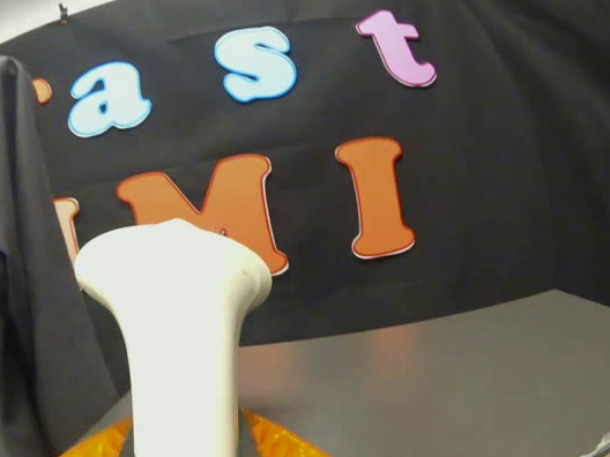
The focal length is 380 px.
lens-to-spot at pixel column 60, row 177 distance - 81.3 centimetres
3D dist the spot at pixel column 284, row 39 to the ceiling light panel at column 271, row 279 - no ceiling light panel visible
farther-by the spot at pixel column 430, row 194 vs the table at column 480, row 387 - 67.5 centimetres
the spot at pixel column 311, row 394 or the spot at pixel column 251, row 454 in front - the spot at pixel column 251, row 454
